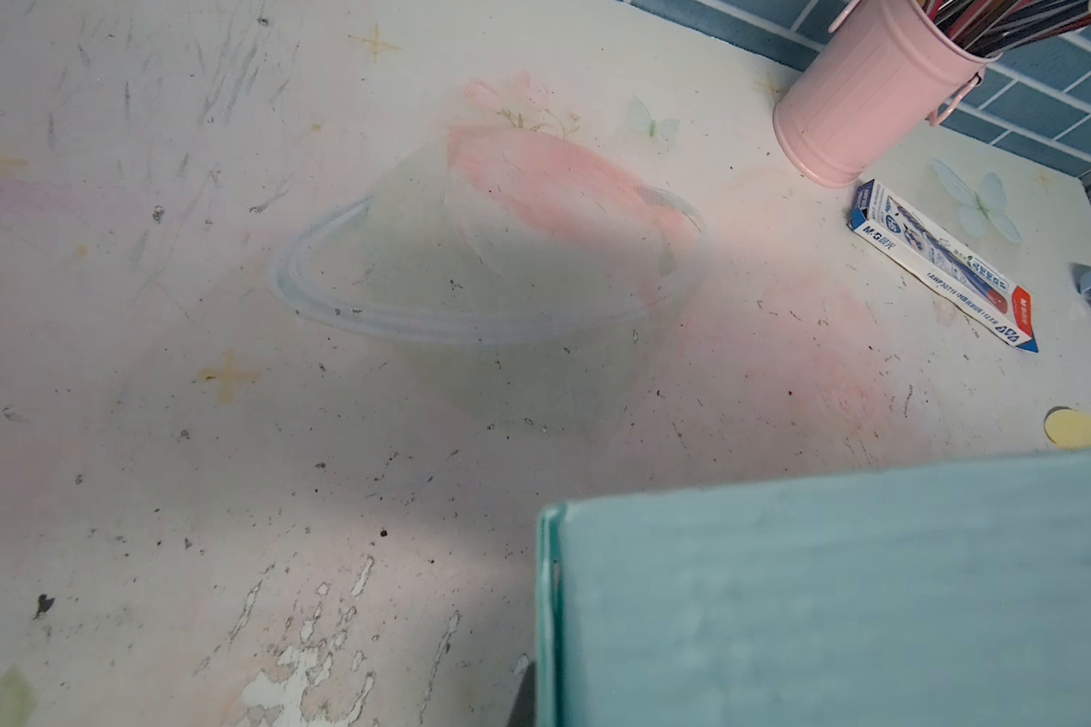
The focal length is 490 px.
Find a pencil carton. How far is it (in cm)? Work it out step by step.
Pixel: (892, 225)
Edge pixels: (855, 197), (1032, 330)
Apparent size = √((1032 - 855)² + (330 - 197)²) = 221 px
Real size ≈ 19.2 cm
Depth = focal length × real size / apparent size = 490 × 19.2 / 221 = 42.6 cm
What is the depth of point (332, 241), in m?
0.262
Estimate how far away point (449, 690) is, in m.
0.218
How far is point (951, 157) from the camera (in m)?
0.504
